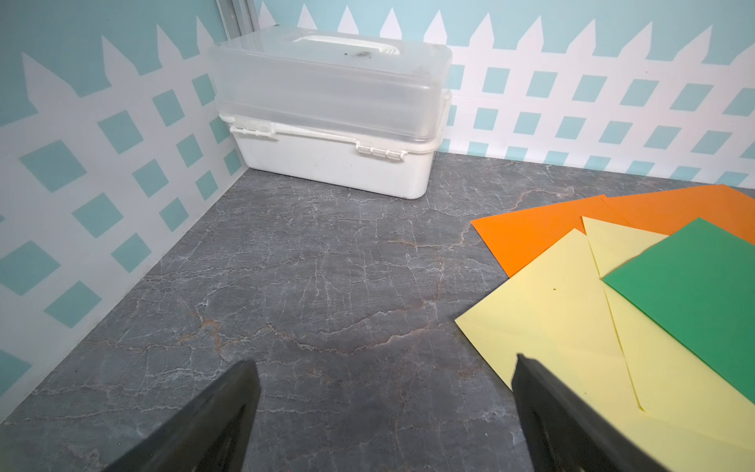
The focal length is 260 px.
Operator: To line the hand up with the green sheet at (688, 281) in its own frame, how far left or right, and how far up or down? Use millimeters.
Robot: 290 mm right; 66 mm down.
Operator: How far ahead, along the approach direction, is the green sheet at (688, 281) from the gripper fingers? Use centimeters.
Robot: 13.8 cm.
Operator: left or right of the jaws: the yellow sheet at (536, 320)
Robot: Right.
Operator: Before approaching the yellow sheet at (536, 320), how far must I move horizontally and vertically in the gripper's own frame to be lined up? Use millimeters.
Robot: 129 mm right; 75 mm down.
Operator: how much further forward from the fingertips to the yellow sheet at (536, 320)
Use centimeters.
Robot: 10.2 cm.
